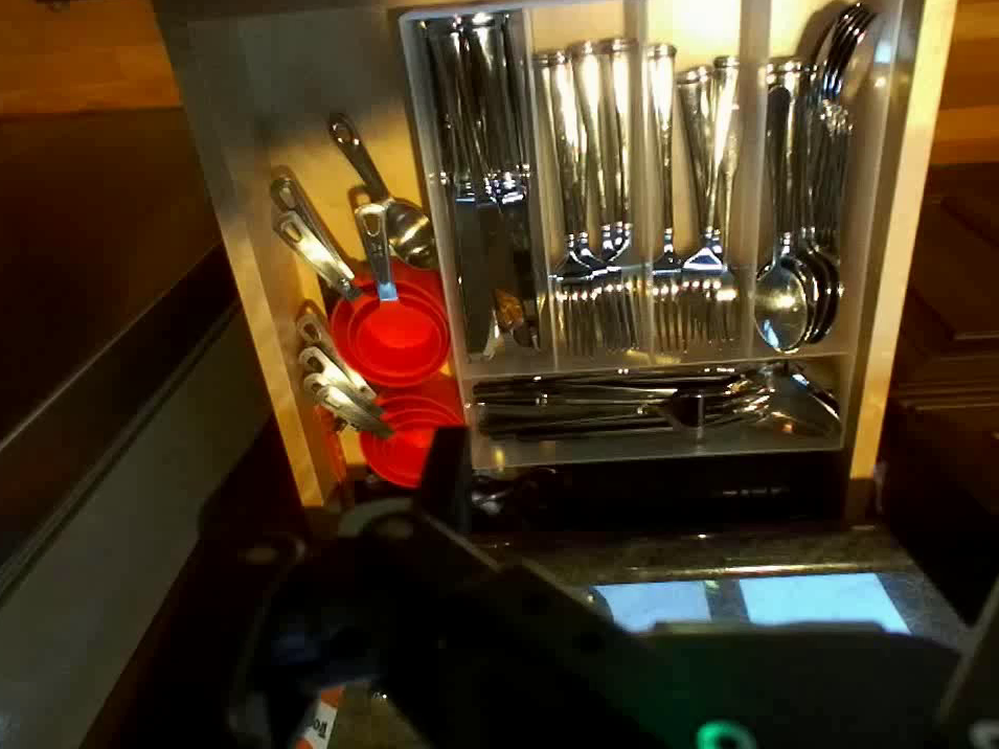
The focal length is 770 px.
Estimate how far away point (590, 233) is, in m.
0.542
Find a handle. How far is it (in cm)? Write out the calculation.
Pixel: (342, 130)
Endpoints: (331, 114), (384, 198)
Size in pixels = sqrt((384 - 331)**2 + (198 - 114)**2) = 99 px
Real size ~ 6.4 cm
Depth = focal length * real size / size in pixels = 770 * 6.4 / 99 = 49.8 cm
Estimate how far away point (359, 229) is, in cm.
54.7
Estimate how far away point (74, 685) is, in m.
0.502
